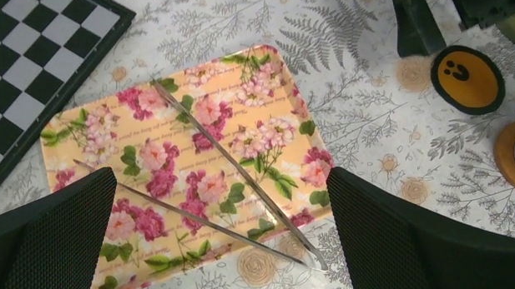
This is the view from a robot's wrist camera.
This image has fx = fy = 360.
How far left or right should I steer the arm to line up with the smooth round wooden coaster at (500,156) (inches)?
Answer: Right 11.8 inches.
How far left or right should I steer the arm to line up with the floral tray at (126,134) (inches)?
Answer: Left 4.5 inches.
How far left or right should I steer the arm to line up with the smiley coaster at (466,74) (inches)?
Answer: Right 11.4 inches.
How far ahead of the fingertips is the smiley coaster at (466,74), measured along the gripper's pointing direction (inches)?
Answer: Approx. 9.5 inches.
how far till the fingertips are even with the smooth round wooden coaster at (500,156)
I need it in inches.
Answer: Approx. 5.7 inches.
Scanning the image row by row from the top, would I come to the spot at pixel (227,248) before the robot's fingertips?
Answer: No.
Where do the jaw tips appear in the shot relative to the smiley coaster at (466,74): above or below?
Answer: Below.
